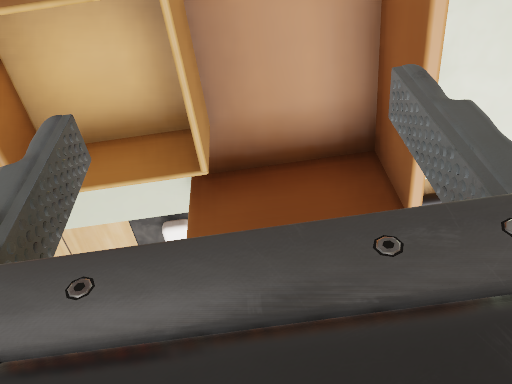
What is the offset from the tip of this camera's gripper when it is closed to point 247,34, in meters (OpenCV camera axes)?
(0.002, -0.080, 0.146)

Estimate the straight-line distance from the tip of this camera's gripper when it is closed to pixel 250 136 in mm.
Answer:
196

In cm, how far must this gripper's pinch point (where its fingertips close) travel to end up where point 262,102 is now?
18.3

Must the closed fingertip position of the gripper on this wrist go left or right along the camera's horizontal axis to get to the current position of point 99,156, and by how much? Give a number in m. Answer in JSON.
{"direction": "left", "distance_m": 0.107}

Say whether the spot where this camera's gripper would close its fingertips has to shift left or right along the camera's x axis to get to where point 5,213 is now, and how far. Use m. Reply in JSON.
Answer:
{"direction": "left", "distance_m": 0.056}

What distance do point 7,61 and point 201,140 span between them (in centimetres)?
14.6

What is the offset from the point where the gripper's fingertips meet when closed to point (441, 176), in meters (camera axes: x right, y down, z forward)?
(0.059, 0.023, -0.038)

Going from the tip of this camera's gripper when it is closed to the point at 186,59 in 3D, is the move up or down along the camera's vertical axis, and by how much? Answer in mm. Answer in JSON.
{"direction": "up", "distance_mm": 51}

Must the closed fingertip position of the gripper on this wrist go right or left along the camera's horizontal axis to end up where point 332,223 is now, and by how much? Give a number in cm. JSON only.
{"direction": "right", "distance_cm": 2.1}

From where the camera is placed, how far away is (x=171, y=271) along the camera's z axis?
74mm

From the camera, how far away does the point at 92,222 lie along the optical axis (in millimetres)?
407

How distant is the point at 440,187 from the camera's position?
0.413 ft

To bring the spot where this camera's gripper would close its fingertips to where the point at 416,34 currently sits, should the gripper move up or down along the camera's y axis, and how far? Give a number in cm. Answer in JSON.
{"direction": "up", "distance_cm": 5.9}

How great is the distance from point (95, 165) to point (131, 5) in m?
0.11

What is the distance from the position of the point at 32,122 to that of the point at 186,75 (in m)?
0.15

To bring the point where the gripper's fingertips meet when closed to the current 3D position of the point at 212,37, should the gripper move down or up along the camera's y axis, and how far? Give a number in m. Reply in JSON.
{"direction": "up", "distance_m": 0.078}

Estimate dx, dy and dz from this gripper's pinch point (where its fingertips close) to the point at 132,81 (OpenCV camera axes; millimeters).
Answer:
(-80, -51, 157)

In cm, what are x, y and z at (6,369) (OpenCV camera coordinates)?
(-3.5, 2.5, 6.3)

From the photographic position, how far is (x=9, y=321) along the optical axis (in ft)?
0.23

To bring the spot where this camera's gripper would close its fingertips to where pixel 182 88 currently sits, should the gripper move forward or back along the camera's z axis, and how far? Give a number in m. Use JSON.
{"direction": "forward", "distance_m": 0.099}
